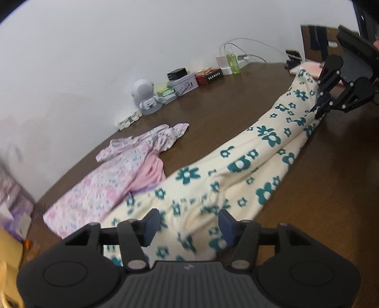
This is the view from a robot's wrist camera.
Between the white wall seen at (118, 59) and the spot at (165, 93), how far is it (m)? ~0.222m.
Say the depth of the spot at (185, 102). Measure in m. ~0.571m.
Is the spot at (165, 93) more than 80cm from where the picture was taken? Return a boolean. False
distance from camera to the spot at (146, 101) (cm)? ~58.5cm.
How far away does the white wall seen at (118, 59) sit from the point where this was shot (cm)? ~50.1cm.
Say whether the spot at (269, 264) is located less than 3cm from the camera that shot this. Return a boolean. False
